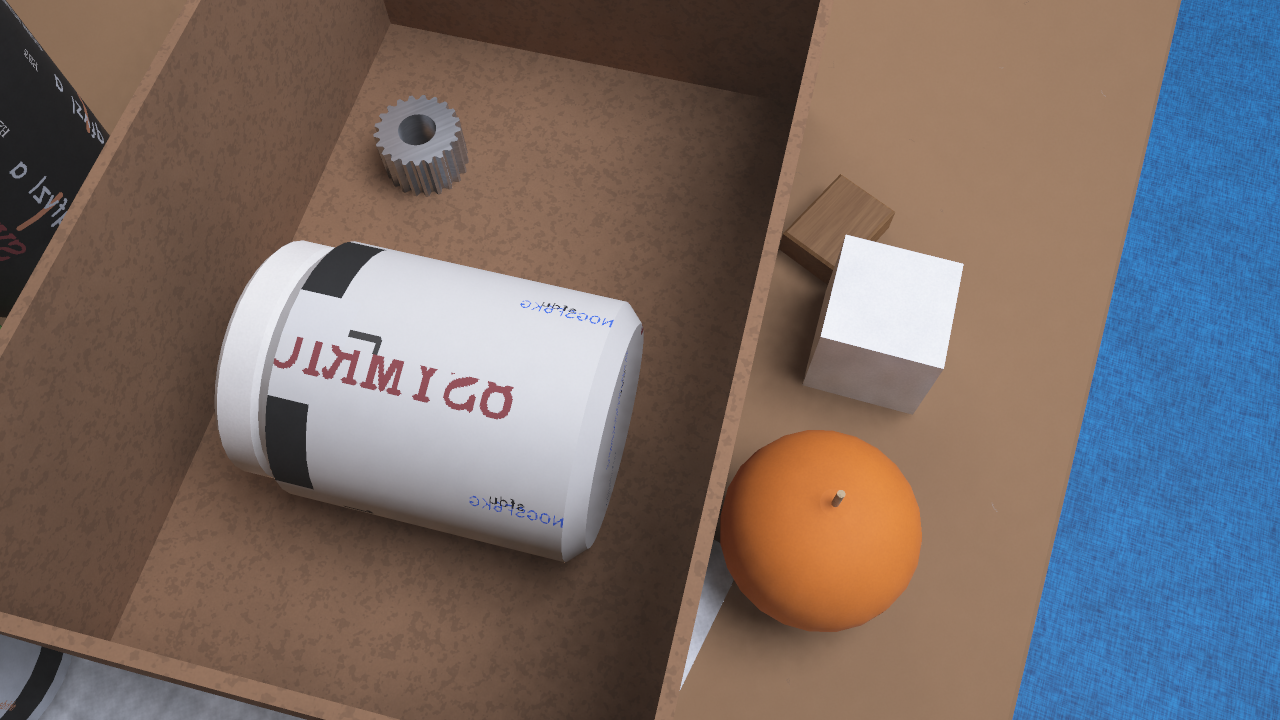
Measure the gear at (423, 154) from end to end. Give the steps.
True size ~ 3.9 cm
Opposite edges: (408, 98), (434, 191)
Apparent size = sqrt((434 - 408)**2 + (191 - 98)**2) = 97 px
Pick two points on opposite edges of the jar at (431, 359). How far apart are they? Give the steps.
True size ~ 8.4 cm
Opposite edges: (394, 519), (454, 263)
Apparent size = sqrt((454 - 394)**2 + (519 - 263)**2) = 263 px
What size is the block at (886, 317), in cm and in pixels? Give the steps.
True size ~ 6.0 cm
Opposite edges: (866, 401), (904, 249)
Apparent size = sqrt((904 - 866)**2 + (401 - 249)**2) = 157 px
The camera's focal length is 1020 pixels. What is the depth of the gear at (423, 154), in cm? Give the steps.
Depth = focal length * true size / apparent size = 1020 * 3.9 / 97 = 41.0 cm
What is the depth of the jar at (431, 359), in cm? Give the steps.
Depth = focal length * true size / apparent size = 1020 * 8.4 / 263 = 32.6 cm
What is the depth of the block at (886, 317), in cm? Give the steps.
Depth = focal length * true size / apparent size = 1020 * 6.0 / 157 = 39.0 cm
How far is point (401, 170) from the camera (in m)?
0.42
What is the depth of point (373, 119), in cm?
44.8
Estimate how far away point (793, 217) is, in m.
0.43
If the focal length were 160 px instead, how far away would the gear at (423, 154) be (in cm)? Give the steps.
Depth = focal length * true size / apparent size = 160 * 3.9 / 97 = 6.4 cm
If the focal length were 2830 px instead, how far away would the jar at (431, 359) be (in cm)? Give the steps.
Depth = focal length * true size / apparent size = 2830 * 8.4 / 263 = 90.4 cm
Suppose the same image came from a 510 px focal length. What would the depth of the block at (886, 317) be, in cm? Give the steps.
Depth = focal length * true size / apparent size = 510 * 6.0 / 157 = 19.5 cm
